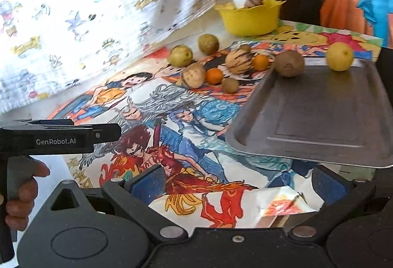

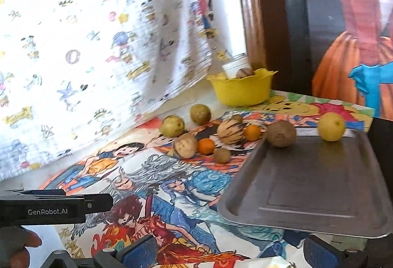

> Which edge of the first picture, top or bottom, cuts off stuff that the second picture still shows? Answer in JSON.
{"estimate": "top"}
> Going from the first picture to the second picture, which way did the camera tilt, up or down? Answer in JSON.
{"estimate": "up"}
